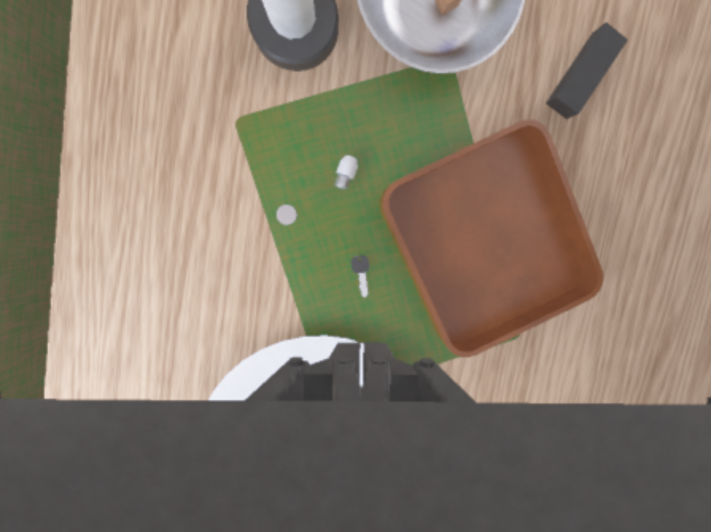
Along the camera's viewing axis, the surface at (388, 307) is 408 millimetres out.
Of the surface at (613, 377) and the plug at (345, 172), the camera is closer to the plug at (345, 172).
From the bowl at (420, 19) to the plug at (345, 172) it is 178 millimetres.
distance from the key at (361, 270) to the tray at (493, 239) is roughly 155 millimetres
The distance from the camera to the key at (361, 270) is 399 millimetres.
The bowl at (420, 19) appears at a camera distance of 365 millimetres.
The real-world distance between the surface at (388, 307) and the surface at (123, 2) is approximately 414 millimetres.
